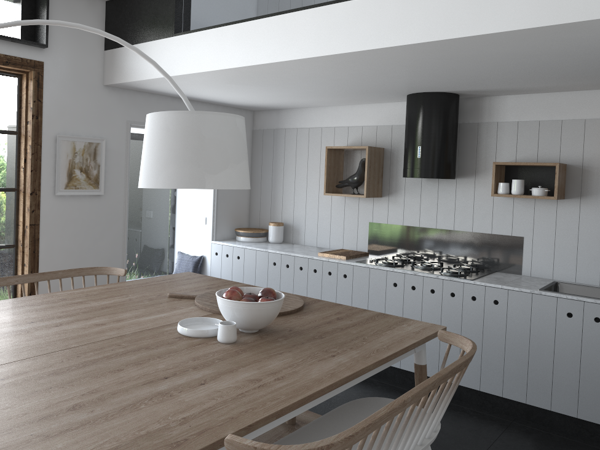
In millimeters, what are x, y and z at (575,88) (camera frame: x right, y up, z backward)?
(1954, 976, -3948)

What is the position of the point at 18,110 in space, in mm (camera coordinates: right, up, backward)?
(-2142, 870, -3965)

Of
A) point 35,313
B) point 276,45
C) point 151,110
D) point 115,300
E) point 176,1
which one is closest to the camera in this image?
point 35,313

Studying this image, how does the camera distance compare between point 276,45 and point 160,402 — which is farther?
point 276,45

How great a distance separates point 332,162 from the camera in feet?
16.7

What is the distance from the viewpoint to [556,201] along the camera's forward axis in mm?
4184

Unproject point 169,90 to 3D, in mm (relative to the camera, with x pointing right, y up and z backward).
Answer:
(-1116, 1155, -4536)

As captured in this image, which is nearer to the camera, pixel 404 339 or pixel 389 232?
pixel 404 339

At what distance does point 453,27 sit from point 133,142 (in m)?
3.67

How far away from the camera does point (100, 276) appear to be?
4543mm

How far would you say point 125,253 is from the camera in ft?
15.5

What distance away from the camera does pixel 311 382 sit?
1918 millimetres

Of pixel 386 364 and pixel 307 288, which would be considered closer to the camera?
pixel 386 364

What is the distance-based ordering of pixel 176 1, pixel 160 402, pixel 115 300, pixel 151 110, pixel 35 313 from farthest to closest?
pixel 151 110 > pixel 176 1 > pixel 115 300 > pixel 35 313 > pixel 160 402

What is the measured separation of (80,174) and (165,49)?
48.8 inches

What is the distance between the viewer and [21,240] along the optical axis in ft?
13.2

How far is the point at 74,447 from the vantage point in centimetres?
138

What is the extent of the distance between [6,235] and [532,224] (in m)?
4.02

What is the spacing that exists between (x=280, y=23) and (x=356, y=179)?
198cm

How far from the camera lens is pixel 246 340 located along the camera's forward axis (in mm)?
2340

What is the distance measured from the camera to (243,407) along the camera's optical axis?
1.68 m

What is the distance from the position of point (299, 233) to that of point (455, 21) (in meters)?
3.26

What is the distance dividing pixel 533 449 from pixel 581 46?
7.71ft
